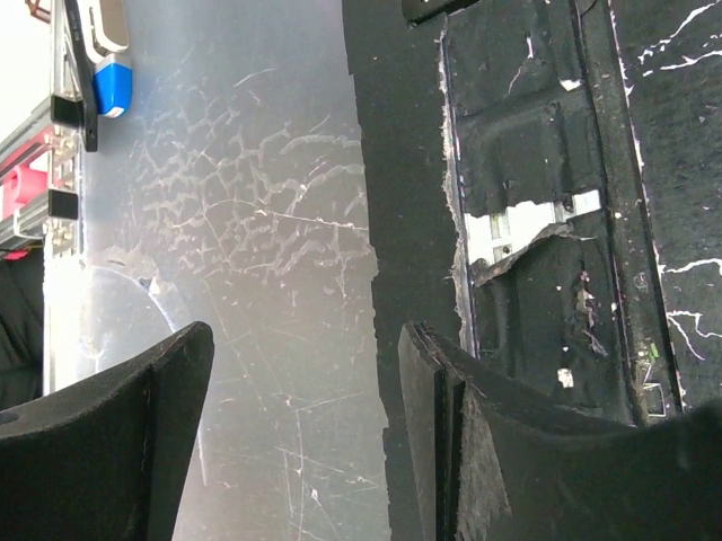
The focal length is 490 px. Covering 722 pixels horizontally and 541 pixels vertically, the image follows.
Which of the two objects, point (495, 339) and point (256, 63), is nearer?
point (495, 339)

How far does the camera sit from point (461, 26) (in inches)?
10.04

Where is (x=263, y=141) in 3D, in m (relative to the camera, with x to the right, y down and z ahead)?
(-0.069, -0.090, 0.340)

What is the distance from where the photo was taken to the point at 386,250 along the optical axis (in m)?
0.27

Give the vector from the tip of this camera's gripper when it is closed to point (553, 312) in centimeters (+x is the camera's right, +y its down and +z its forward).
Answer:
(10.1, 0.0, 7.0)

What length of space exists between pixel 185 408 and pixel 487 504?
3.16 inches

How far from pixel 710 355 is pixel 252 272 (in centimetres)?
25.5

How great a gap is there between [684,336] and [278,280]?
8.64 inches

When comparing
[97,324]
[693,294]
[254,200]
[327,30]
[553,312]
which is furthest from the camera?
[97,324]

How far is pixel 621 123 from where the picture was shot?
8.21 inches

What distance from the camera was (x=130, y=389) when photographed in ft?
0.29

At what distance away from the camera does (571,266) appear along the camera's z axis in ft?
0.71

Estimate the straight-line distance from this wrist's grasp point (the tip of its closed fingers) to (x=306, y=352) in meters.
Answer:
0.15

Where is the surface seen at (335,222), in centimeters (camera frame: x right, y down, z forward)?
(-1.6, -2.9, 29.3)

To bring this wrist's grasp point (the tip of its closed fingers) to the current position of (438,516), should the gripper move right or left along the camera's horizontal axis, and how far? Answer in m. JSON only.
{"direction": "right", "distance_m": 0.034}

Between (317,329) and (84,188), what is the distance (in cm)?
37.5

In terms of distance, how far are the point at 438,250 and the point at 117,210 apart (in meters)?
0.36

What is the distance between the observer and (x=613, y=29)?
21.2cm

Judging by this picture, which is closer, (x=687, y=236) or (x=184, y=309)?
(x=687, y=236)

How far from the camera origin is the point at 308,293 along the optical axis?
30.2cm

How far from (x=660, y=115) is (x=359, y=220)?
0.15 metres

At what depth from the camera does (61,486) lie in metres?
0.06

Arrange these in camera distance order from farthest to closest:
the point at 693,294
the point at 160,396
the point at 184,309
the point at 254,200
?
the point at 184,309, the point at 254,200, the point at 693,294, the point at 160,396

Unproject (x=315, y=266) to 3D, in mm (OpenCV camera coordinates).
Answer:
(-29, -2, 301)

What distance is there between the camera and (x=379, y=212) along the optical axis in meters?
0.27

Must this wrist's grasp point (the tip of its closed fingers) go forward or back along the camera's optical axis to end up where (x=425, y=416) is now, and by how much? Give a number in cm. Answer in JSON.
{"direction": "back", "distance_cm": 3.2}

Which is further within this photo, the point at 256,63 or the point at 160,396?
the point at 256,63
